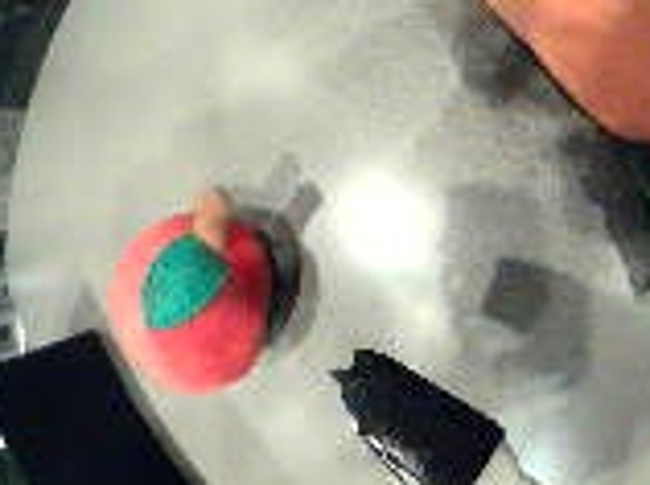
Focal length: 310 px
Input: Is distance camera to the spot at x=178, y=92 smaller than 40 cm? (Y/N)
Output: Y
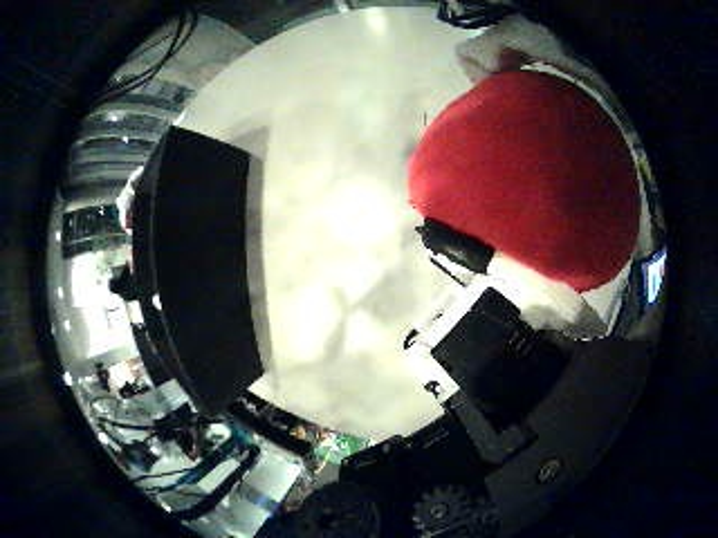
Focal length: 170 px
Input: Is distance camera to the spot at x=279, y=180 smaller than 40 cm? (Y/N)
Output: Y
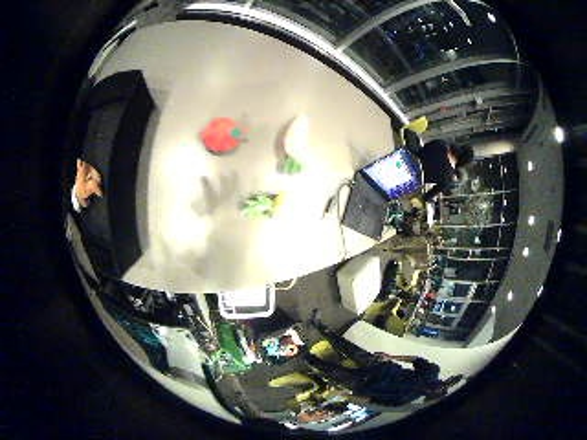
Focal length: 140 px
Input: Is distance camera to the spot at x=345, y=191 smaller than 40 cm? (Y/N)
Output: N
